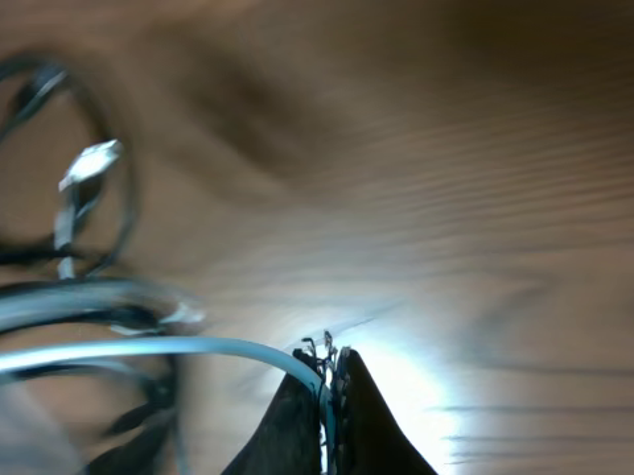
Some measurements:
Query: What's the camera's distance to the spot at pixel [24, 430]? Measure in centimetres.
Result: 30.5 centimetres
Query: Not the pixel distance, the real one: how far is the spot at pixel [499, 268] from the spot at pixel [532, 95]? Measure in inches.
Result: 3.6 inches
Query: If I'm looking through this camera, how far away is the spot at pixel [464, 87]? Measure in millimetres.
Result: 221 millimetres
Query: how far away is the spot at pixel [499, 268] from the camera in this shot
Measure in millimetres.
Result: 229 millimetres
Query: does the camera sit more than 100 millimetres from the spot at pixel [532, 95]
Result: Yep
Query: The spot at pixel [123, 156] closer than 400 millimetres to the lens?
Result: Yep
